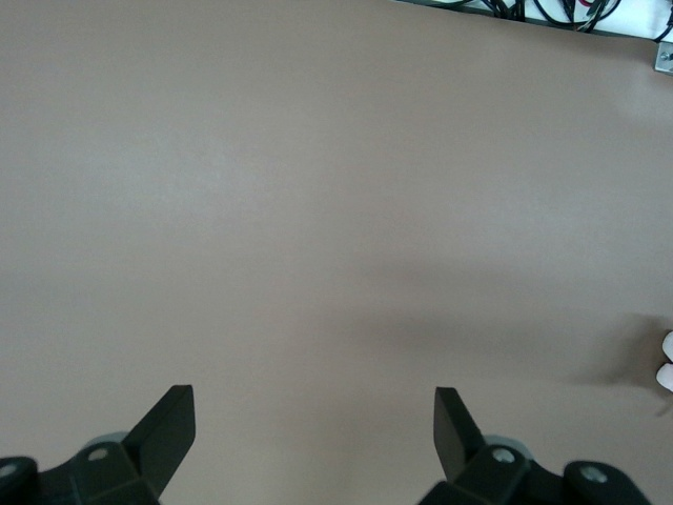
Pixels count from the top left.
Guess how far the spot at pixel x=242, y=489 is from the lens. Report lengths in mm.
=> 633
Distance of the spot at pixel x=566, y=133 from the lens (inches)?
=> 24.4
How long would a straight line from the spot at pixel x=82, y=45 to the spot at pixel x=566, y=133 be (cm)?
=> 71.9
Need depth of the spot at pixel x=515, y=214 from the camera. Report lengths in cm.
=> 62.6
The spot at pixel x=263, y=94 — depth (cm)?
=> 58.8
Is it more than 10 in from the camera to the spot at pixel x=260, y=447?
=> yep
